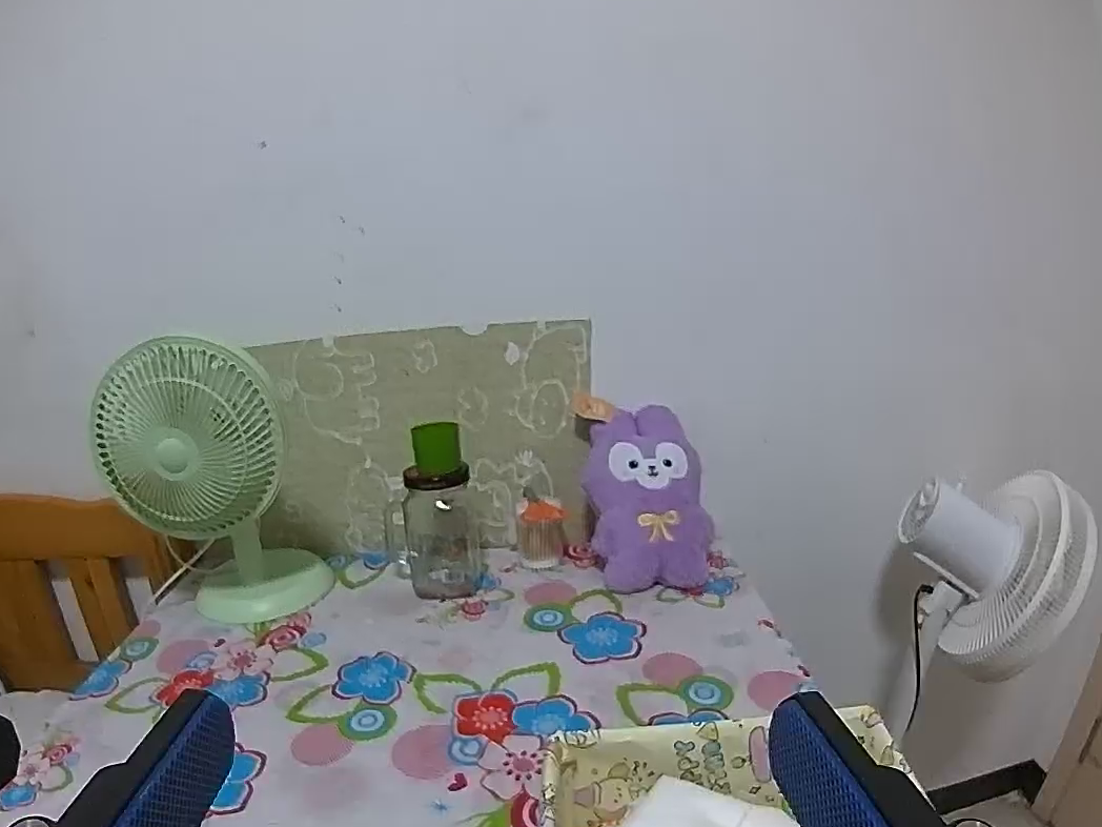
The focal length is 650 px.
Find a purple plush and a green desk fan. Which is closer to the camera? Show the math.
Purple plush: pixel (641, 481), depth ≈ 70.1 cm
Green desk fan: pixel (186, 429), depth ≈ 56.4 cm
Comparison: 56.4 < 70.1
Answer: green desk fan
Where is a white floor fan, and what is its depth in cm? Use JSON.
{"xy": [1016, 557], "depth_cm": 61.5}
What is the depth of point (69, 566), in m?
0.843
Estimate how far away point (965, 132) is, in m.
0.622
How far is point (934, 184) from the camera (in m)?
0.657
